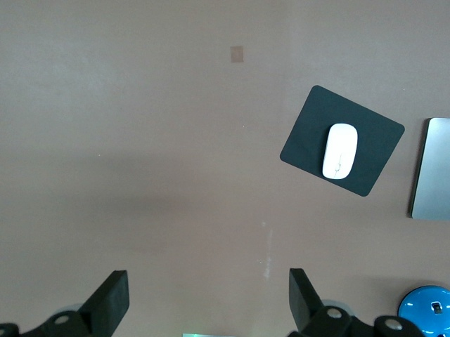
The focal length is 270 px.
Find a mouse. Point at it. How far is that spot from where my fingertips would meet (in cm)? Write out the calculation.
Where the fingertips would meet: pixel (210, 274), depth ≈ 16.4 cm
Mouse: pixel (342, 135), depth ≈ 52.5 cm
Ahead = object depth − fingertip depth = 52.5 − 16.4 = 36.1 cm
Right of the fingertips ≈ 23.4 cm
Down from the fingertips ≈ -13.3 cm
Total distance = √(ahead² + right² + down²) = √(36.1² + 23.4² + (-13.3)²) = 45.0 cm
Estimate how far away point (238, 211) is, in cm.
58.7
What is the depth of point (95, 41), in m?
0.52
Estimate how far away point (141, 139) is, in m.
0.56
